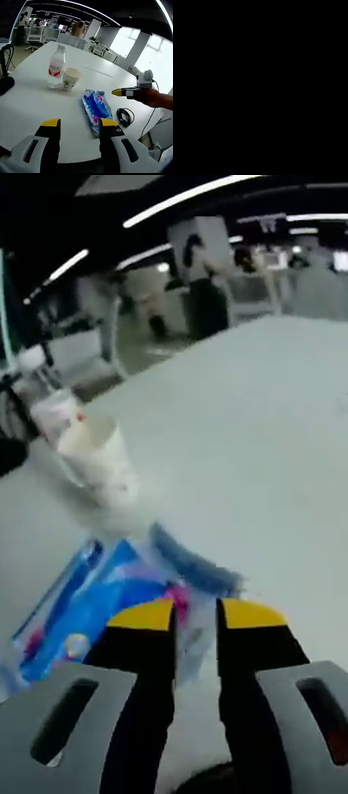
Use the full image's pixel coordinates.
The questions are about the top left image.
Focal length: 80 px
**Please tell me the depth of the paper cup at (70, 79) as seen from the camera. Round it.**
around 28 cm

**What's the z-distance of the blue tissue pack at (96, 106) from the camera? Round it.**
around 27 cm

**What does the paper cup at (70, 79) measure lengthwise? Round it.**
around 9 cm

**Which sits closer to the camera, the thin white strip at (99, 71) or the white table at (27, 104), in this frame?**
the white table

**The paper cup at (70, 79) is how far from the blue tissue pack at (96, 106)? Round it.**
around 14 cm

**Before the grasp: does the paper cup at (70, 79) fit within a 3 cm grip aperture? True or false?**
false

